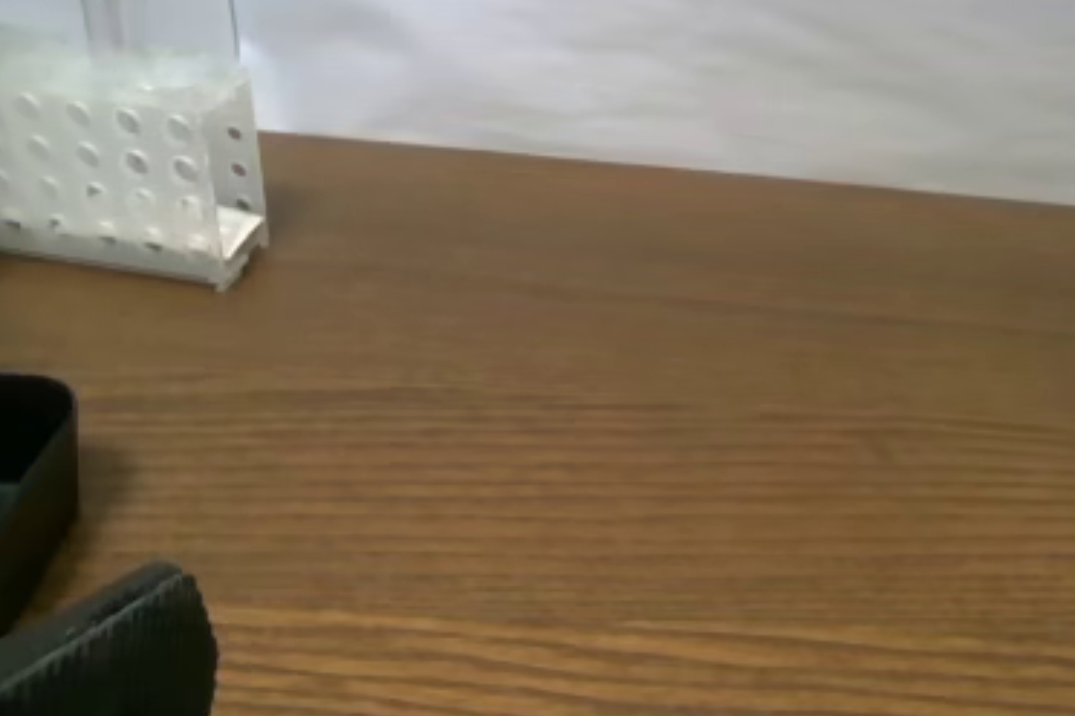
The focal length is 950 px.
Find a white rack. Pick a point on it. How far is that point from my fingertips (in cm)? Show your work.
Where the fingertips would meet: pixel (672, 619), depth ≈ 9.8 cm
White rack: pixel (21, 145), depth ≈ 41.2 cm
Ahead = object depth - fingertip depth = 41.2 - 9.8 = 31.4 cm
Right of the fingertips ≈ -28.5 cm
Down from the fingertips ≈ -11.4 cm
Distance = sqrt(ahead^2 + right^2 + down^2) = sqrt(31.4^2 + (-28.5)^2 + (-11.4)^2) = 43.9 cm
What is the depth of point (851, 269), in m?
0.535
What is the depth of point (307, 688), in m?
0.272
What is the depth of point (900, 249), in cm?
56.4
